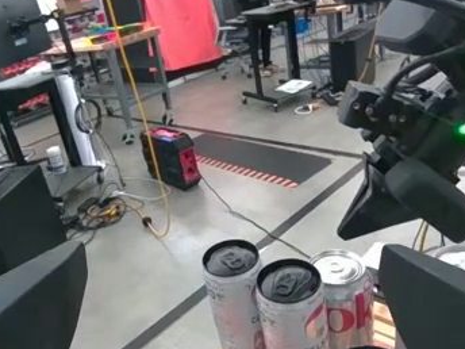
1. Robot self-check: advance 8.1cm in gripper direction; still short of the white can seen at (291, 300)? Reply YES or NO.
YES
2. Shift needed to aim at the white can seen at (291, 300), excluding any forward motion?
6.6cm to the right, then 14.9cm down
